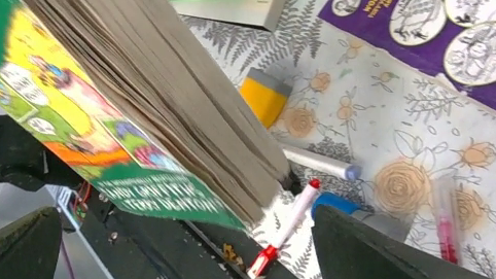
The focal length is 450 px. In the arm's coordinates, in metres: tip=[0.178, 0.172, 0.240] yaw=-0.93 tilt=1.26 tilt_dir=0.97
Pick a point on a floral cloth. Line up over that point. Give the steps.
Floral cloth: at (367, 113)
Going straight down, the gripper lands at: (435, 242)
Gap right in the picture: about -0.036 m
Gap up in the picture: about 0.104 m
Picture right, in the arm's axes = (cos(yaw), sin(yaw)) = (cos(-0.93), sin(-0.93)) = (0.598, -0.802)
Picture up, in the arm's axes = (-sin(yaw), cos(yaw)) = (0.802, 0.598)
Move = gap right * picture right + gap up * picture up = -0.036 * (0.598, -0.802) + 0.104 * (0.802, 0.598) = (0.062, 0.091) m
Target = tip + move = (0.178, 0.172) + (0.062, 0.091) = (0.240, 0.263) m
Distance to move = sqrt(0.062^2 + 0.091^2) = 0.110 m
Already lined up (within 0.02 m)? 0.110 >= 0.02, so no
